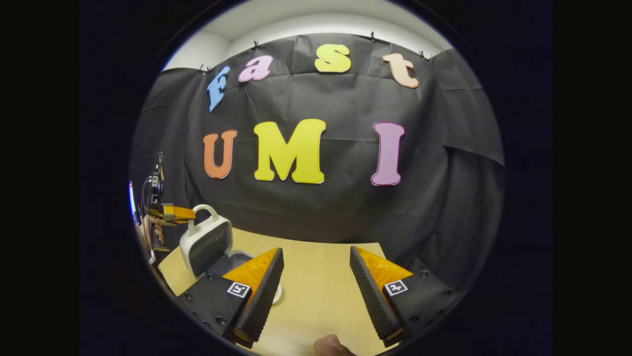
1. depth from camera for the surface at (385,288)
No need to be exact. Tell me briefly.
7 cm.
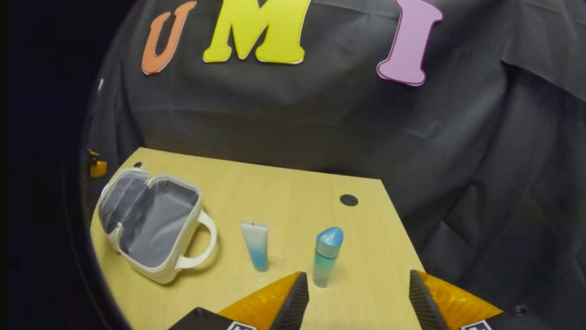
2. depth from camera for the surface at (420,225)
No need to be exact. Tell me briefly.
95 cm.
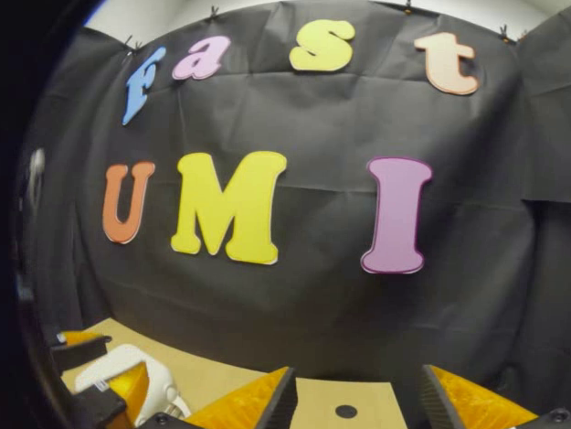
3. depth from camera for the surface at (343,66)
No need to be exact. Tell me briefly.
76 cm.
